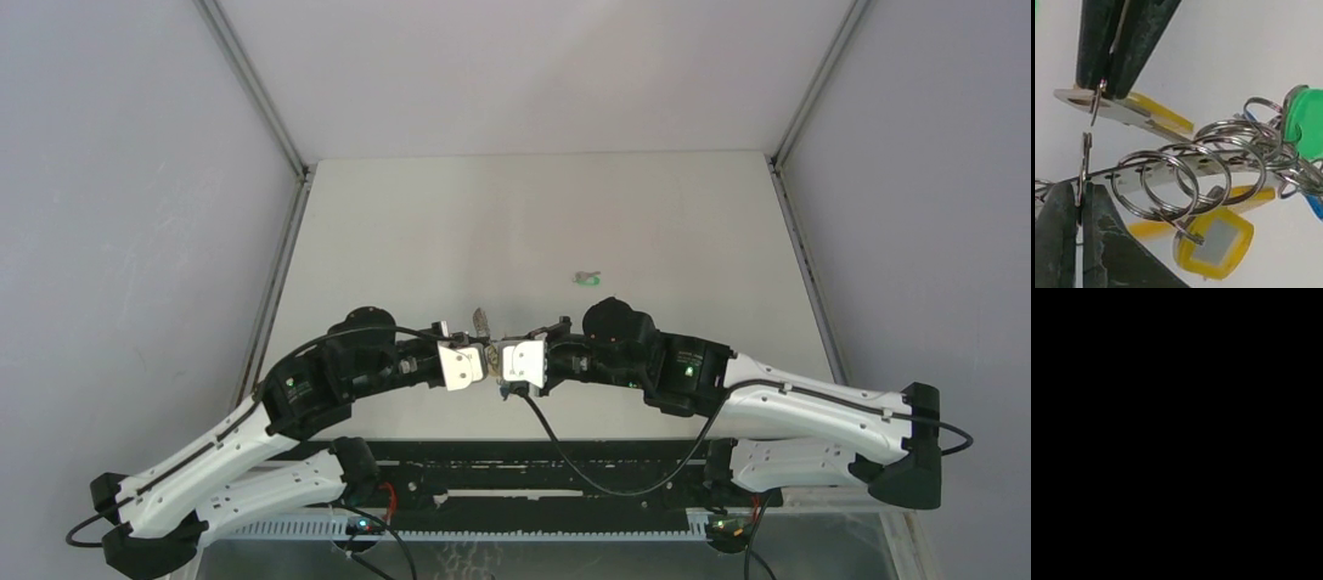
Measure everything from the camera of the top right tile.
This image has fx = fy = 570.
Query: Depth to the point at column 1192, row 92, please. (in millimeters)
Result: ~435 mm.
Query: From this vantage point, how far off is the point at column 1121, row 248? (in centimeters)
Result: ~9.9 cm.
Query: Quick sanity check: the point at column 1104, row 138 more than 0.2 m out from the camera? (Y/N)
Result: Y.
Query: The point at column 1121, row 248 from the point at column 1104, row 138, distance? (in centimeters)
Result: ~35.8 cm.
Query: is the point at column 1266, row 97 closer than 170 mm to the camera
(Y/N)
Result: N.
